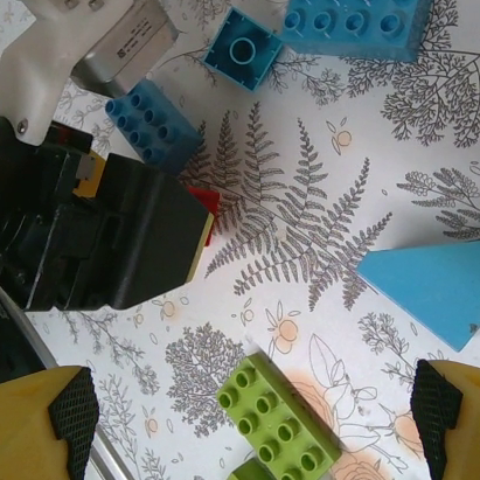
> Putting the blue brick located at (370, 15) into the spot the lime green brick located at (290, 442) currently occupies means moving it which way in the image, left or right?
Left.
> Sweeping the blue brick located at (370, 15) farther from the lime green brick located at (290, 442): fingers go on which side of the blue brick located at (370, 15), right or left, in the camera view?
Left.
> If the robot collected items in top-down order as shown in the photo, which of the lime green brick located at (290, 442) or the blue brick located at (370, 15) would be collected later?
The lime green brick.
